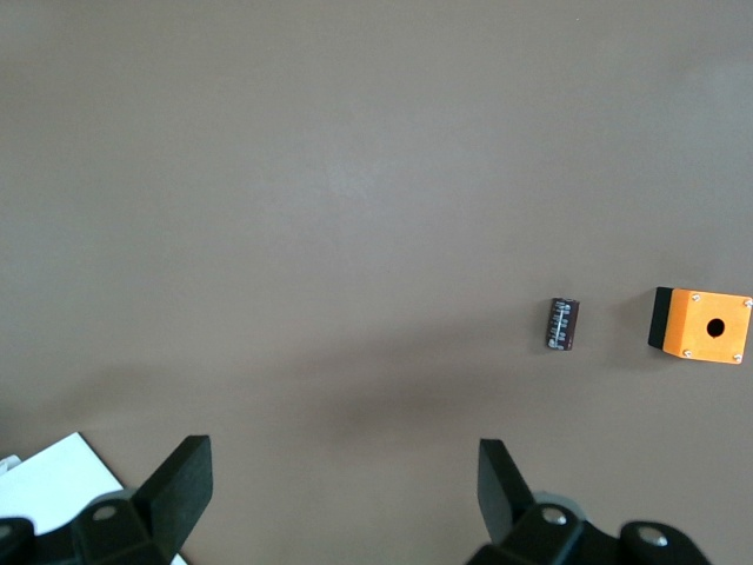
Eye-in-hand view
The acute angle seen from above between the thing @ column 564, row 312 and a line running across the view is 83°.
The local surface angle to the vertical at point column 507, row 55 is 90°.
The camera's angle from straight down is 5°.
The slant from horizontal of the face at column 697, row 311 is 7°.
